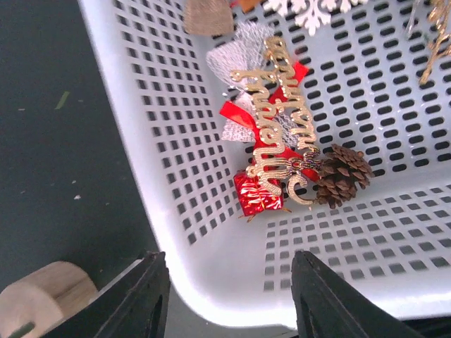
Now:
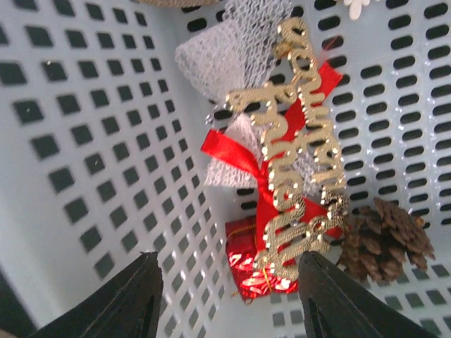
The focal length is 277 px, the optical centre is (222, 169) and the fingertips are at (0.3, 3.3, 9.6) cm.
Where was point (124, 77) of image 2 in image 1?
[177, 68]
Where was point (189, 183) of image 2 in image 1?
[212, 136]
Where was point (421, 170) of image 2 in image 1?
[371, 129]
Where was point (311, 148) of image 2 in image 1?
[288, 111]
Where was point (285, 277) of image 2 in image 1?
[270, 190]
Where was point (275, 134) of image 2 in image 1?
[260, 96]
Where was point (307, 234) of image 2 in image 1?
[287, 166]
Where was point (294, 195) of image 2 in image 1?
[275, 136]
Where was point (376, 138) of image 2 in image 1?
[336, 108]
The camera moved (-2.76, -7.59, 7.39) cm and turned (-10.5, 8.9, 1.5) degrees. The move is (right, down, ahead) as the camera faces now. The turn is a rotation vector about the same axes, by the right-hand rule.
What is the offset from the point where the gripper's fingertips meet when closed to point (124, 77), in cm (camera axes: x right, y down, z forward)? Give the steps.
Match in image 1: (177, 68)
Lens distortion: small
Corrected for the turn = (177, 68) rotated by (10.5, -8.9, -1.5) degrees = (121, 2)
Parallax in y = 2 - 77 = -75 px
Pixels from centre = 2 - 169 = -167 px
Depth = (focal length × move down - pixels from centre × move ahead) / parallax = (277 × (-7.59) - (-167) × 7.39) / (-75) = (-2102.43 - (-1234.13)) / (-75) = -868.3 / (-75) = 11.6 cm
Right of the camera = (x - centre x) × depth / focal length = (124 - 222) × 11.6 / 277 = -4.1 cm
Down from the camera = (y - centre y) × depth / focal length = (77 - 169) × 11.6 / 277 = -3.9 cm
Offset = (right, down, depth) - fingertips = (-4.1, -3.9, 11.6) - (0.3, 3.3, 9.6) = (-4.4, -7.2, 2.0) cm
Between the fingers? no
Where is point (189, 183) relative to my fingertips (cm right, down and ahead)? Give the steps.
Match in image 1: (212, 136)
Lens distortion: small
Corrected for the turn = (212, 136) rotated by (10.5, -8.9, -1.5) degrees = (165, 82)
Parallax in y = 82 - 183 = -101 px
Pixels from centre = 82 - 169 = -87 px
Depth = (focal length × move down - pixels from centre × move ahead) / parallax = (277 × (-7.59) - (-87) × 7.39) / (-101) = (-2102.43 - (-642.93)) / (-101) = -1459.5 / (-101) = 14.5 cm
Right of the camera = (x - centre x) × depth / focal length = (189 - 222) × 14.5 / 277 = -1.7 cm
Down from the camera = (y - centre y) × depth / focal length = (183 - 169) × 14.5 / 277 = 0.7 cm
Offset = (right, down, depth) - fingertips = (-1.7, 0.7, 14.5) - (0.3, 3.3, 9.6) = (-2.0, -2.6, 4.9) cm
Between the fingers? no
